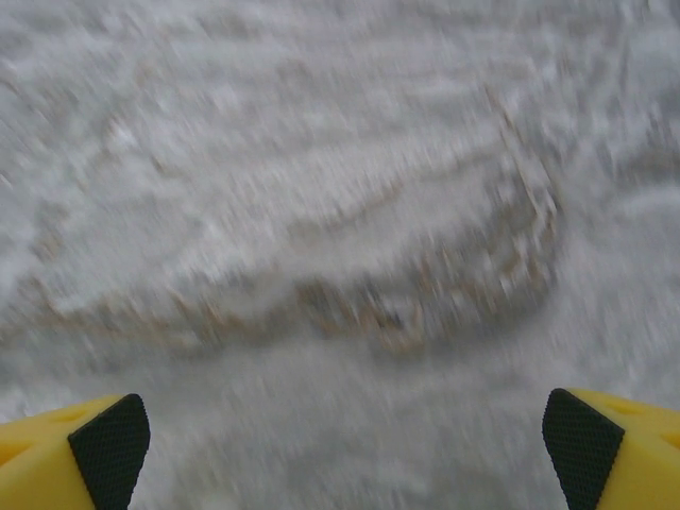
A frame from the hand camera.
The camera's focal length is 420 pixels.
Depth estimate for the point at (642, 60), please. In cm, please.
About 22 centimeters
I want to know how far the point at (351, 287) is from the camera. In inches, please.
About 6 inches
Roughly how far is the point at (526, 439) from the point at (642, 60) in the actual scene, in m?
About 0.21 meters
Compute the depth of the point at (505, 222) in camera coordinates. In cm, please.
About 17 centimeters
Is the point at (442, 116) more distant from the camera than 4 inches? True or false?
True
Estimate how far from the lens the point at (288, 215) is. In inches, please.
About 7 inches
